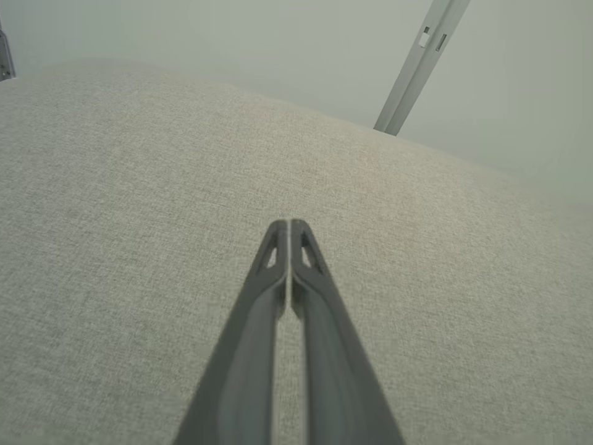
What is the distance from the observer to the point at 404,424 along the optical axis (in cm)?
15.1

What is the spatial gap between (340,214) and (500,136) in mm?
762

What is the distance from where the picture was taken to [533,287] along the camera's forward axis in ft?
0.813

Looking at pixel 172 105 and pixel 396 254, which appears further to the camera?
pixel 172 105

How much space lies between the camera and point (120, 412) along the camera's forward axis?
0.123 m

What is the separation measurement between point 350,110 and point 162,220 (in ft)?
2.182

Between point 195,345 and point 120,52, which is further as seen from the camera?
point 120,52

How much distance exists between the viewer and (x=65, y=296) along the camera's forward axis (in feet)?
0.467

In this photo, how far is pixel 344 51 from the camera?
65.3cm

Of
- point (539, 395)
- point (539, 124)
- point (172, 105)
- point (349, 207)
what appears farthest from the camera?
point (539, 124)

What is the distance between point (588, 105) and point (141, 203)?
0.987m

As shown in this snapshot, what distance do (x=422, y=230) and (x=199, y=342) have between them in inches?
7.76

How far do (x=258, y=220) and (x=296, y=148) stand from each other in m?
0.120

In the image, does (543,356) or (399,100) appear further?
(399,100)

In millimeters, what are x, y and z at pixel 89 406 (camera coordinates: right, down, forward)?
(-86, 77, 120)

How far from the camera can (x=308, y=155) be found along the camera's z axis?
0.301m

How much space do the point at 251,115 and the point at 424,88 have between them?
552mm

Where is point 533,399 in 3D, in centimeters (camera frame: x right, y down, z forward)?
(13.9, 10.4, 17.9)

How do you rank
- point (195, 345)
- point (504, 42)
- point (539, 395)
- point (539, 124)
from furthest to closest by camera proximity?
point (539, 124)
point (504, 42)
point (539, 395)
point (195, 345)

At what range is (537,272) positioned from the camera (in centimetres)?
26.4

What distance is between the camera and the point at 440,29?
2.042ft

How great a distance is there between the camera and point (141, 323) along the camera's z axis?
0.146 metres

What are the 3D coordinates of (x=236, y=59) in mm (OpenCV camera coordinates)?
(-135, -369, 665)
